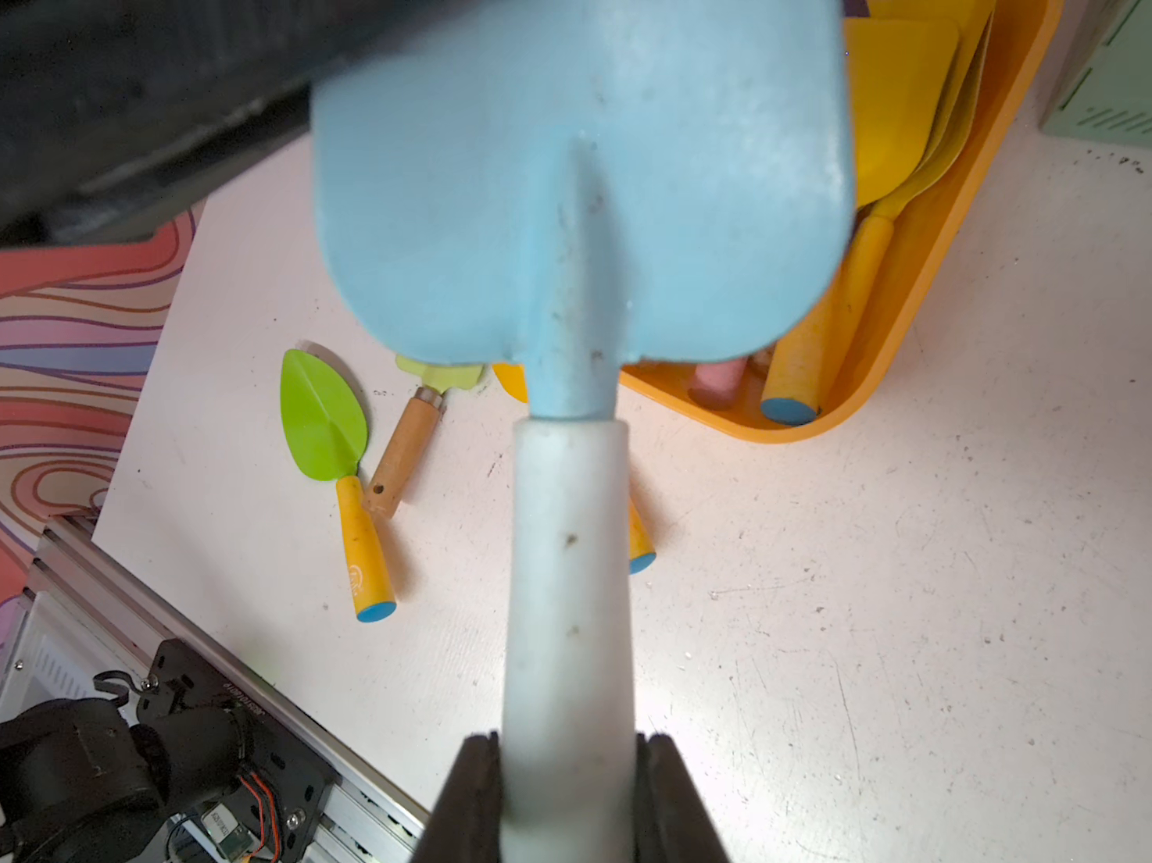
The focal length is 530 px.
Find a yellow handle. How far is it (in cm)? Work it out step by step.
Pixel: (361, 541)
Edges: (351, 476), (378, 620)
Size in the image = √((378 − 351)² + (620 − 476)²) = 147 px
Physical size ≈ 10.1 cm
Depth = focal length × physical size ÷ size in the image = 530 × 10.1 ÷ 147 = 36.4 cm
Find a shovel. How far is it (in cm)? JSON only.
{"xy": [584, 167], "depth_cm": 7.4}
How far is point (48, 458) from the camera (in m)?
0.507
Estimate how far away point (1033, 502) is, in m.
0.262
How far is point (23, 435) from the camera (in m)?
0.485
